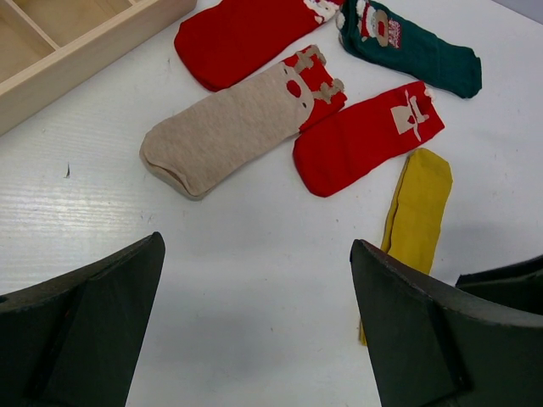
### If the mustard sock at x=425, y=184 were pushed sideways until it fit snugly against the beige sock at x=198, y=146, which way would it travel in the photo, right or left?
left

### From the camera's spot, on which side of the beige sock at x=198, y=146 should I tell someone to look for the dark green sock at x=385, y=40, right or left?
right

### Which answer, left or right, is the true side of the gripper where the dark green sock at x=385, y=40 sits in the camera view?
right

